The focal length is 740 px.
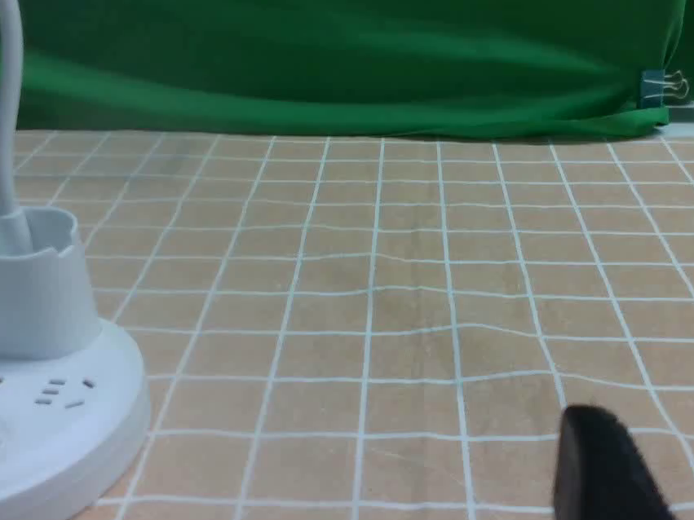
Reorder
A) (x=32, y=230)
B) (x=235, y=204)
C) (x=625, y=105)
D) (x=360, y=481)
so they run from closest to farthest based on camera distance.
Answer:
1. (x=360, y=481)
2. (x=32, y=230)
3. (x=235, y=204)
4. (x=625, y=105)

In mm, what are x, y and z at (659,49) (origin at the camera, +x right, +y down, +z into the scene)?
(251, -170, 583)

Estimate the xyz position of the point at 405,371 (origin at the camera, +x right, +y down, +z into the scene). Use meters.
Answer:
(0.030, 0.057, 0.377)

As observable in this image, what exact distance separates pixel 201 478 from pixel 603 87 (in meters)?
0.456

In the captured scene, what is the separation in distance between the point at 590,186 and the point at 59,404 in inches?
15.35

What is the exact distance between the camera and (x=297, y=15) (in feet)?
2.011

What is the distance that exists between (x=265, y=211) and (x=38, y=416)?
0.249 meters

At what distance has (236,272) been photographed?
0.470 m

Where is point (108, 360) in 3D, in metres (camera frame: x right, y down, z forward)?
(-0.110, 0.047, 0.351)

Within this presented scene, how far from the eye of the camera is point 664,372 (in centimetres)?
36.3

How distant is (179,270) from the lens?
0.476 meters

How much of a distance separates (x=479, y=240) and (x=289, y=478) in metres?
0.223

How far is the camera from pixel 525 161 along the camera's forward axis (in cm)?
58.4

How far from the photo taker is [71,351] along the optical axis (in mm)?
356

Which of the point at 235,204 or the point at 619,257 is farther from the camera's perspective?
the point at 235,204

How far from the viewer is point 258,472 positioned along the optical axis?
32.6 cm

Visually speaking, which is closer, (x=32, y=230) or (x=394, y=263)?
(x=32, y=230)

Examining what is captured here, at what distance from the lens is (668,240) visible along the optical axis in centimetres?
47.2

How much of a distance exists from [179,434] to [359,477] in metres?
0.089

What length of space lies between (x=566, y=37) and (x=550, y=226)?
0.188 m

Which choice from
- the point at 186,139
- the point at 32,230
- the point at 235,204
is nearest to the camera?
the point at 32,230

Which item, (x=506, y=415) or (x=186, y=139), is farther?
(x=186, y=139)

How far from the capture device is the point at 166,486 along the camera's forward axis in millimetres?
323
